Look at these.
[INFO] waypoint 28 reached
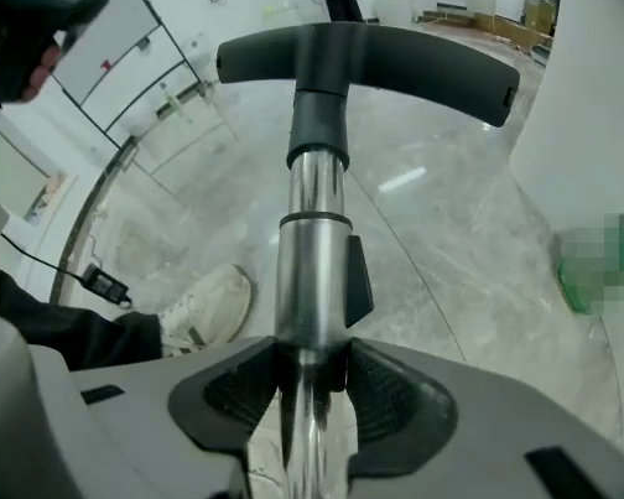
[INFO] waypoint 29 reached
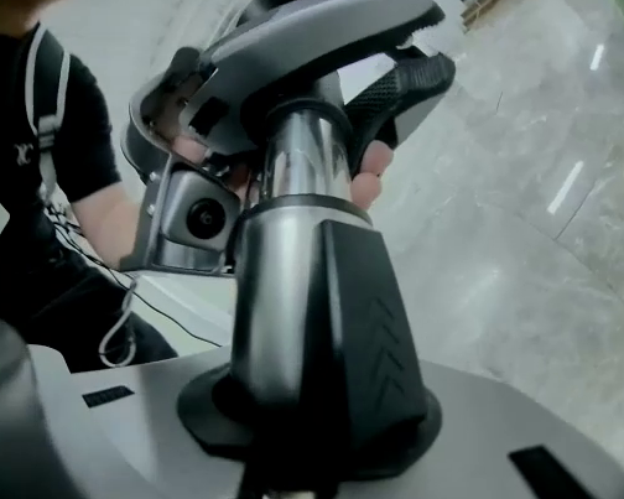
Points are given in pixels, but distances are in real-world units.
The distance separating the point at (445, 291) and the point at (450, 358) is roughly 182 millimetres.
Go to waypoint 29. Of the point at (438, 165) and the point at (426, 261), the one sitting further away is the point at (438, 165).
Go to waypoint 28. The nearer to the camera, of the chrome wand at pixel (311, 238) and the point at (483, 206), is the chrome wand at pixel (311, 238).
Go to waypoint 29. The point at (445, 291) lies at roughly 447 millimetres from the camera.
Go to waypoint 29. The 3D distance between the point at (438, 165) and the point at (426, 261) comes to 549 millimetres.
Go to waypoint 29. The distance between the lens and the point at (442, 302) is 437 millimetres.
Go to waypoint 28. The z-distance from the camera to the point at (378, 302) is 250 millimetres.
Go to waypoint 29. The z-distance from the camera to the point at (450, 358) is 333 millimetres.
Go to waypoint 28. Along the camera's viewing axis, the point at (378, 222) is 298 millimetres out.
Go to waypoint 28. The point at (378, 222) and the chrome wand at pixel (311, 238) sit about 230 millimetres from each other.
